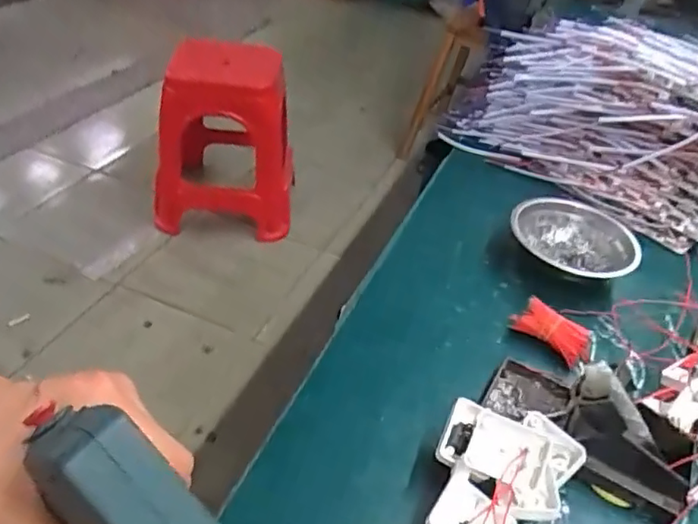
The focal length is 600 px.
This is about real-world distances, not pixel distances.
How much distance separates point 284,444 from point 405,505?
94mm

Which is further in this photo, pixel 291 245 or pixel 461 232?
pixel 291 245

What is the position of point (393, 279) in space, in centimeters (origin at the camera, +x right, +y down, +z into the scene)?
(4.3, 1.7, 58.7)

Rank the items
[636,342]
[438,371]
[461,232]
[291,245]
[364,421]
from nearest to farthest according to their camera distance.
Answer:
[364,421] → [438,371] → [636,342] → [461,232] → [291,245]

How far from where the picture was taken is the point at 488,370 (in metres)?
0.506

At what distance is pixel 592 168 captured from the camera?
739 mm

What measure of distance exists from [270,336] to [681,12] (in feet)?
3.989

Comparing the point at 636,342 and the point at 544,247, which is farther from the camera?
the point at 544,247

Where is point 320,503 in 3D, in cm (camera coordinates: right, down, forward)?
(-1.9, 16.0, 40.0)

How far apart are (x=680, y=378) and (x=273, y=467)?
1.080ft

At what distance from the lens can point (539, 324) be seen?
0.530 meters

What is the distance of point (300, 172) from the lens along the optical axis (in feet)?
8.055

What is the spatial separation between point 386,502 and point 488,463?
0.073 m

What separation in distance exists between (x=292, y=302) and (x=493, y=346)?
3.709 feet

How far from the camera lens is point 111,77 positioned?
2.452m

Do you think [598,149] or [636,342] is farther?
[598,149]

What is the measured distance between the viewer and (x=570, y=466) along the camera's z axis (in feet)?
1.351

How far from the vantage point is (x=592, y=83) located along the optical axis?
2.352 feet

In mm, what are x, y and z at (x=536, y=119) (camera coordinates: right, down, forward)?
(239, -181, 767)

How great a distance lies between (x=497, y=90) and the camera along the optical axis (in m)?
0.786

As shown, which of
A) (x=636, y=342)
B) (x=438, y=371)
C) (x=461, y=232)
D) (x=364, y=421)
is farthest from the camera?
(x=461, y=232)

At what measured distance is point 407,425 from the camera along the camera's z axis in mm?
457

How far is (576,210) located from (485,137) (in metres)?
0.200
